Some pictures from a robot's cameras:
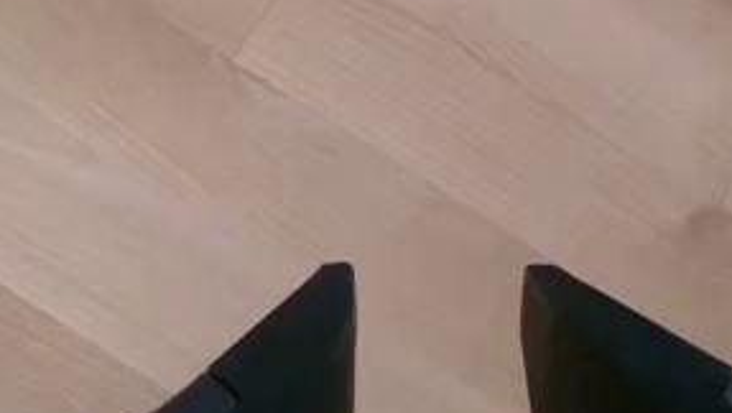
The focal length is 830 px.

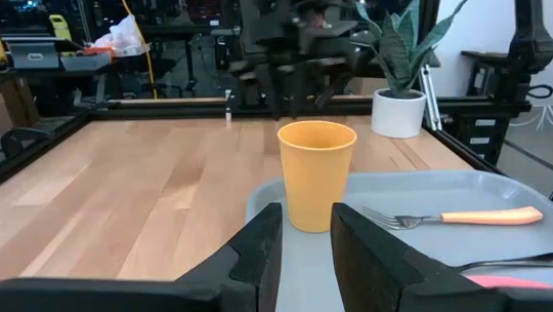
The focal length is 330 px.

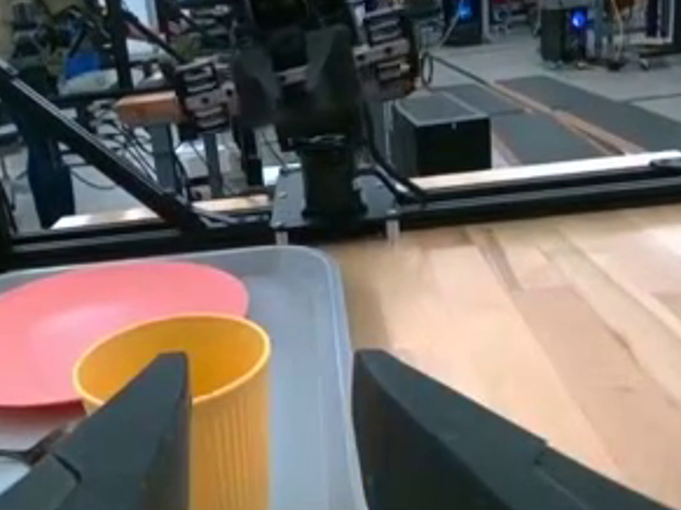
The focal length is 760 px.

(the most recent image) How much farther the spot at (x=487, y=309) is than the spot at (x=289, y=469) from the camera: 18.3 centimetres.
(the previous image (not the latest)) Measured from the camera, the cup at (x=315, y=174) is 34.3 centimetres away.
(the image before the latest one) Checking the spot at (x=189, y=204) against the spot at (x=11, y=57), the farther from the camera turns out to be the spot at (x=11, y=57).
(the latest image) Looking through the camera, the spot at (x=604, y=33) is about 545.9 centimetres away.
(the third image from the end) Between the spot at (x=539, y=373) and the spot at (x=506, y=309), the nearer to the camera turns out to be the spot at (x=539, y=373).
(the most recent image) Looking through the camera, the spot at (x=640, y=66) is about 549.8 centimetres away.
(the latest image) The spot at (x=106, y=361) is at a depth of 31.4 centimetres.
